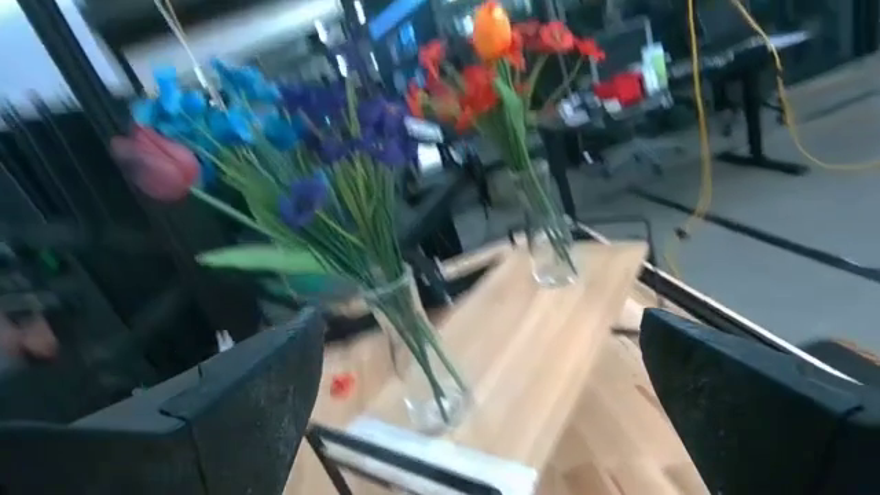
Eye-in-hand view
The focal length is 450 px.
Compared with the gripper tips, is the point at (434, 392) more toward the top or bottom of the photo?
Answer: The point at (434, 392) is nearer the bottom of the photo than the gripper tips.
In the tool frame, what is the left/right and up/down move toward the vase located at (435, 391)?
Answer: Needs 23 mm left and 197 mm down to point at the vase located at (435, 391).
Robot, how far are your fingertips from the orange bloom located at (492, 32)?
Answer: Distance is 359 mm.
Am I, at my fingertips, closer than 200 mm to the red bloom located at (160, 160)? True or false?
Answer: false
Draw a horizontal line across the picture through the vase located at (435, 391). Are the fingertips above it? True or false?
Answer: True.
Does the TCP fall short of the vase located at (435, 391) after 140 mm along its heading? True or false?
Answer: true
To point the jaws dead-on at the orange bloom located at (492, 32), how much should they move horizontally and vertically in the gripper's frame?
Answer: The sideways and vertical offset from the gripper's axis to the orange bloom located at (492, 32) is 28 mm right and 98 mm up.
